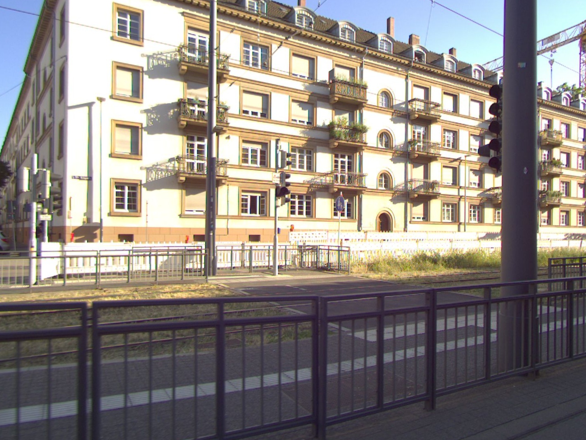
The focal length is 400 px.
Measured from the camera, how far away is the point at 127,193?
23588 millimetres

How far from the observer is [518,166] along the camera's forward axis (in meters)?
4.08

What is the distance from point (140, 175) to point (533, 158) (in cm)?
2271

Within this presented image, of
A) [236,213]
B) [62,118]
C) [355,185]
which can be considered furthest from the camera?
[355,185]

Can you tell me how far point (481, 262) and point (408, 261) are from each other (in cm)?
425

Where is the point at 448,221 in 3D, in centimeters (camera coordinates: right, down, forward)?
(1400, 12, 3589)

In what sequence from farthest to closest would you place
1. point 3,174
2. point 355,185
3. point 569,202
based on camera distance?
point 3,174
point 569,202
point 355,185

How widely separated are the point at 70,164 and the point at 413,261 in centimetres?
1833

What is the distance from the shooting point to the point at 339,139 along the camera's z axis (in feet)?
97.1

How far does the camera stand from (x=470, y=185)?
37245 millimetres

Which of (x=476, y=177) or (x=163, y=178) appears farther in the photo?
(x=476, y=177)

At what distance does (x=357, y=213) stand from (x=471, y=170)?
559 inches

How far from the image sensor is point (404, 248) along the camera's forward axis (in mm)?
18632

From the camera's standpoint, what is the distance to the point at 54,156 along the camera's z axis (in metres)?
24.6

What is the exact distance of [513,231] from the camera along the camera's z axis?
4106 millimetres

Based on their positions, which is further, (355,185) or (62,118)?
(355,185)

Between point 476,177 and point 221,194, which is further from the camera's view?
point 476,177

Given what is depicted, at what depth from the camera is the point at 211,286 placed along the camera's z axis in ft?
34.5

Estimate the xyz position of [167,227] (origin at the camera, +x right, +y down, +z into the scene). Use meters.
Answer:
(-7.46, 0.43, 24.42)

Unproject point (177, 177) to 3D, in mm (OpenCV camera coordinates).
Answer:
(-6824, -2423, 24182)

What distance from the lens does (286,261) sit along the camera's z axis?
15.4 meters

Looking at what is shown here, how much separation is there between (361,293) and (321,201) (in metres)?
20.3

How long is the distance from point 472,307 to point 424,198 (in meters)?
28.2
